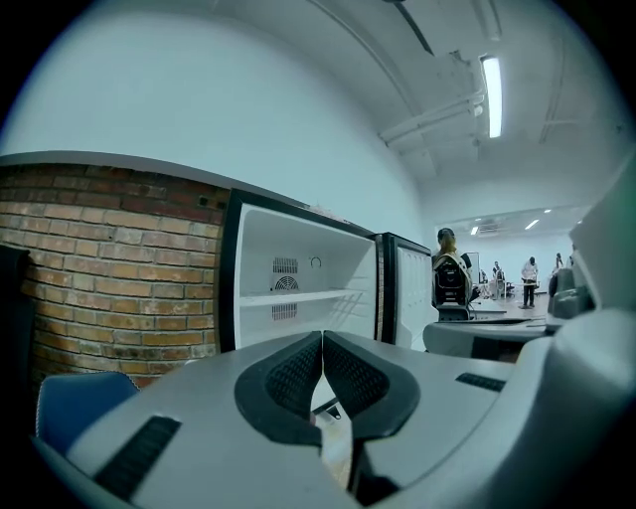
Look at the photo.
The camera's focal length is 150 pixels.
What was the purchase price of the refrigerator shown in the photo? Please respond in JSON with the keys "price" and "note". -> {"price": null, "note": "The purchase price cannot be determined from the photo."}
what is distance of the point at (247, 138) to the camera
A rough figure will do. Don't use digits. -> twenty inches
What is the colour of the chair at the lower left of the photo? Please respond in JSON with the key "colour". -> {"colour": "blue"}
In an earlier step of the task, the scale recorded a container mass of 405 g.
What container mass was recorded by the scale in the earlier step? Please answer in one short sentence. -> The scale recorded a container mass of 405 g.
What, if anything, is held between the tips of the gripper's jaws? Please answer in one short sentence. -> Nothing appears to be held between the tips of the gripper's jaws.
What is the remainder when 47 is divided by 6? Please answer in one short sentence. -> The remainder when 47 is divided by 6 is 5.
